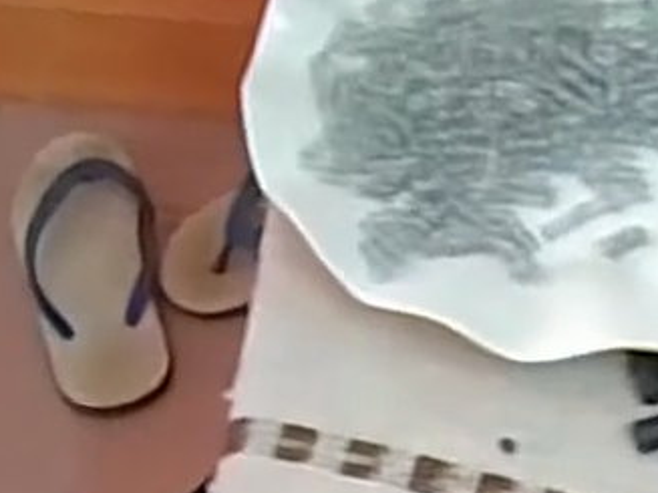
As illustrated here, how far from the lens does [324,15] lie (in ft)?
1.445

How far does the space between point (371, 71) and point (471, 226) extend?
0.206 ft

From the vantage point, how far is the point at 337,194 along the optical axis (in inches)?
15.69

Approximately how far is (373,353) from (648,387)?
0.249ft

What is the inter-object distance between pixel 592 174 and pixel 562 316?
61 millimetres

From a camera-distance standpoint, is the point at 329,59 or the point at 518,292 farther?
the point at 329,59

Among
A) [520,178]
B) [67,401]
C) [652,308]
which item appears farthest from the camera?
[67,401]

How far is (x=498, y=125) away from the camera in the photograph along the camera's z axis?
42.0 centimetres

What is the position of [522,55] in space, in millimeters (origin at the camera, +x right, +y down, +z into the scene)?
(61, -60, 435)

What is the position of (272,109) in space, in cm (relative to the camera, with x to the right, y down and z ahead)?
(-1.7, -4.1, 41.6)

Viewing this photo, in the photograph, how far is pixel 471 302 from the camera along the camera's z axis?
0.380 meters

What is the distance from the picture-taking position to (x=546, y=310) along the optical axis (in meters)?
0.378

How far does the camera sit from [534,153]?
41.9 centimetres

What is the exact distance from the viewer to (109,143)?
102.8cm

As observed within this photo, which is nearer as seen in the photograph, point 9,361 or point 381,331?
point 381,331

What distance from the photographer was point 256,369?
0.390 metres

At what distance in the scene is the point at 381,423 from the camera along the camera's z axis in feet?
1.230

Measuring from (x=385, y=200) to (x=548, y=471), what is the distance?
0.090 metres

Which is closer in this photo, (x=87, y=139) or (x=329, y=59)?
(x=329, y=59)

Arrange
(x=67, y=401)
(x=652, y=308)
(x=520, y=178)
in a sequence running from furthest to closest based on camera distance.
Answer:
(x=67, y=401)
(x=520, y=178)
(x=652, y=308)

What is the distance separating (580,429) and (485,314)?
40 millimetres

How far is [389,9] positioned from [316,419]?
144 millimetres

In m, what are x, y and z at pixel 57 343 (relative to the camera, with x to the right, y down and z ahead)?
(-0.182, 0.065, 0.950)
